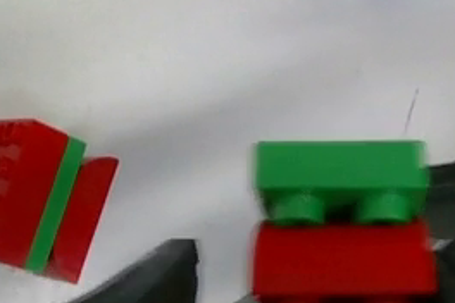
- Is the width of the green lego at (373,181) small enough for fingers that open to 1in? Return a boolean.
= true
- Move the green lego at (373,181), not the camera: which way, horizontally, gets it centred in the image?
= left
